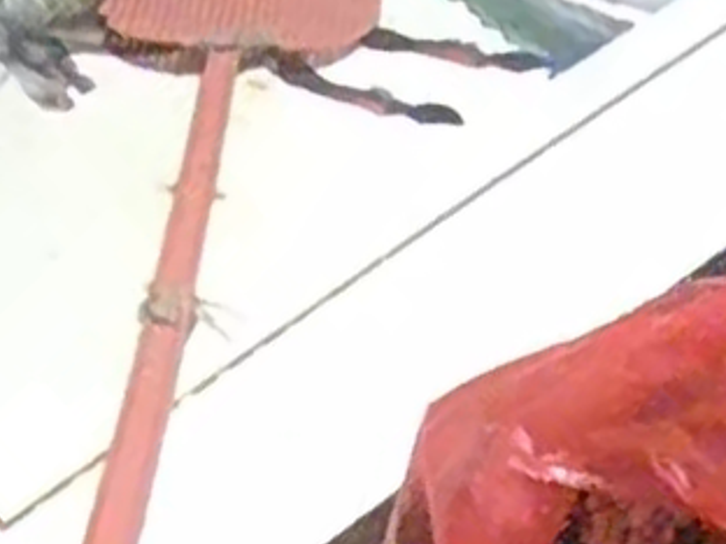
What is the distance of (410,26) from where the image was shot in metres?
0.632

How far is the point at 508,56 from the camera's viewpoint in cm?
61.8

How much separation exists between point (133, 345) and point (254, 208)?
0.083 m

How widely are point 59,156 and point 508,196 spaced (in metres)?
0.180

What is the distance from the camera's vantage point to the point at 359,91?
0.598 metres

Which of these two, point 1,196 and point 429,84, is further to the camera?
point 429,84

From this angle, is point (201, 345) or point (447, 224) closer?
point (201, 345)

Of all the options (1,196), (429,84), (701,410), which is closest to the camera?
(701,410)

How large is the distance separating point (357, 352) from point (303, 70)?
0.149m

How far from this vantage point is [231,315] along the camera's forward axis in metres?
0.506

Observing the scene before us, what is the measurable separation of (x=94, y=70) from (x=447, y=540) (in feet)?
1.205

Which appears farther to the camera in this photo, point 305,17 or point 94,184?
point 305,17

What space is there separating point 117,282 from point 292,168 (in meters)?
0.090

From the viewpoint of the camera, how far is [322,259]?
527mm

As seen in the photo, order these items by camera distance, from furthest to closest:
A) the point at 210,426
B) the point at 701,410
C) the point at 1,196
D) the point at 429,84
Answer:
the point at 429,84 > the point at 1,196 > the point at 210,426 > the point at 701,410

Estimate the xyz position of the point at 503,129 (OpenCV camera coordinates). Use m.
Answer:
(0.056, -0.057, 0.583)

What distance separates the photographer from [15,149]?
56.9cm

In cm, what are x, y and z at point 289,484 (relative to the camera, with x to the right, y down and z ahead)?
(-2.6, 7.4, 47.9)

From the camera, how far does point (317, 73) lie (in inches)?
23.62

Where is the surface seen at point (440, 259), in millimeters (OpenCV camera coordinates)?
(29, -4, 538)

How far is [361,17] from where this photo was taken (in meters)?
0.634

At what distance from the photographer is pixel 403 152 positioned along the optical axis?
57.1 cm

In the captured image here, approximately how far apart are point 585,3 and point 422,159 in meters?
0.131
